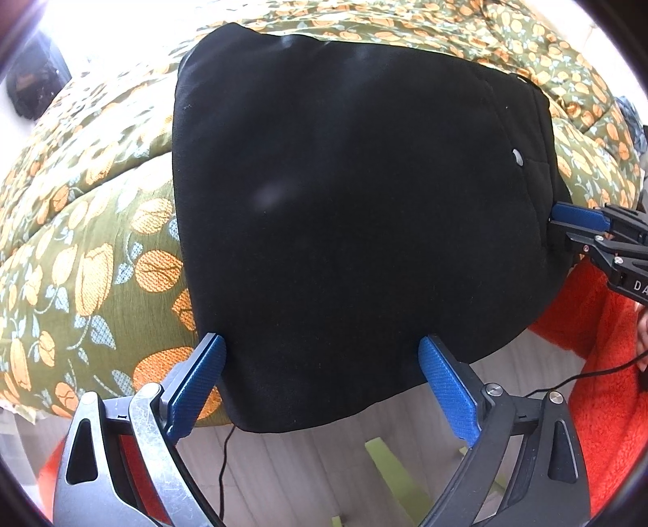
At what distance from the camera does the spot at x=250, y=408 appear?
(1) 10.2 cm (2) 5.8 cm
1

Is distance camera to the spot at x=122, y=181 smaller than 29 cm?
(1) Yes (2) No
1

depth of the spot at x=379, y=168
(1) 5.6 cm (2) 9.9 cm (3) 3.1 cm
2

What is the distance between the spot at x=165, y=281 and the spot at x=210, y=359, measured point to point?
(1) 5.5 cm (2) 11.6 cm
1

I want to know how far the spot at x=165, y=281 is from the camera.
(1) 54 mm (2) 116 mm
2

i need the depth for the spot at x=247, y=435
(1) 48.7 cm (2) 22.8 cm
1

